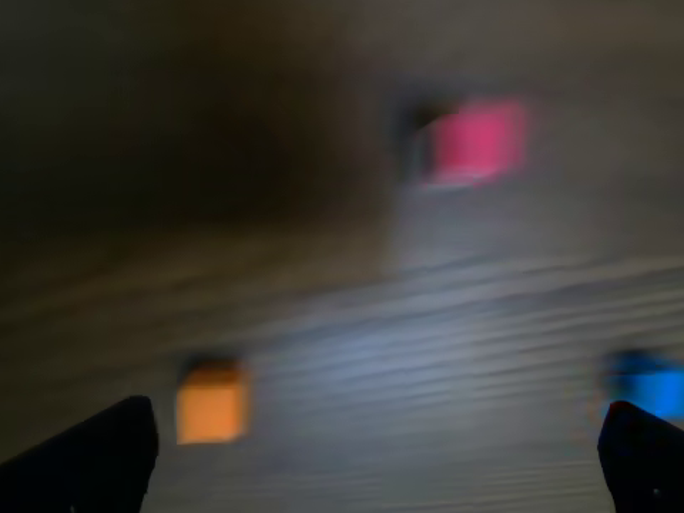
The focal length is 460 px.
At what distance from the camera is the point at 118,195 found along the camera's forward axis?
226 millimetres

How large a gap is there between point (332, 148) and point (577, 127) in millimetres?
133

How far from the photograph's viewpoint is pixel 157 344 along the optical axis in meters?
0.24

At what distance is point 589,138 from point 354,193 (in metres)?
0.13

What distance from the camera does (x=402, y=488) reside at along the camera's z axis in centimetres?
25.7

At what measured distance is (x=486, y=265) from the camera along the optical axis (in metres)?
0.24

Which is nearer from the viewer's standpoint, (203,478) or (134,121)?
(134,121)

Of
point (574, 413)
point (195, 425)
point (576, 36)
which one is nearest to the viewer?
point (195, 425)

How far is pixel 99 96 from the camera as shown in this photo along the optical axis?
22.0cm

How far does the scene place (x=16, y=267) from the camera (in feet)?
0.74

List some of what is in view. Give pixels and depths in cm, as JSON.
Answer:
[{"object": "blue cube", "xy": [660, 385], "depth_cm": 23.5}, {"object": "red cube", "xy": [475, 141], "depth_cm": 18.7}, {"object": "orange cube", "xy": [213, 403], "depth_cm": 21.4}]

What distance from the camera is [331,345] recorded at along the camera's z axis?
0.799 feet

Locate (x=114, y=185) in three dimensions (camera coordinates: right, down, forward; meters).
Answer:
(-0.107, -0.033, 0.225)

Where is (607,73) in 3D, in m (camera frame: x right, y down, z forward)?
(0.143, -0.099, 0.239)

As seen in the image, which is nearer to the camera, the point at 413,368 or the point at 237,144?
the point at 237,144

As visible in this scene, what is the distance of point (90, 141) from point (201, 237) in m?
0.07

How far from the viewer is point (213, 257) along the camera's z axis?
233 millimetres

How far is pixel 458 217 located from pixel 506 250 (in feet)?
0.11
